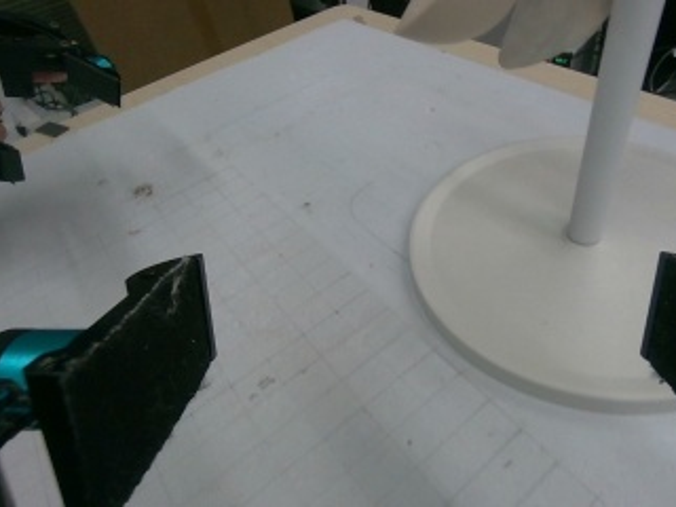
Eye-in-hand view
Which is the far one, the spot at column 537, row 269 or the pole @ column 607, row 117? spot at column 537, row 269
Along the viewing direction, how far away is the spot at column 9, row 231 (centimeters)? 40.7
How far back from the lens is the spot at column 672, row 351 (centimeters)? 7.6
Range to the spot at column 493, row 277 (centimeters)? 25.1
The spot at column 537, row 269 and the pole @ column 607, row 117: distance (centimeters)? 8.7
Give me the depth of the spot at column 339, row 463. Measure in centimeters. 21.2
